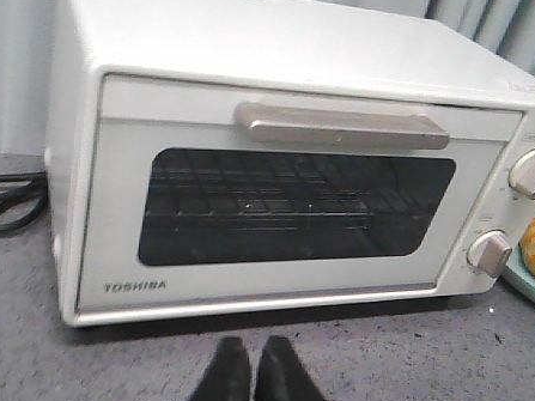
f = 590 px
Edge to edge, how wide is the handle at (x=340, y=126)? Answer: 2.1 cm
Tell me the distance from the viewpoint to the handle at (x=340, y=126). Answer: The depth is 33.9 cm.
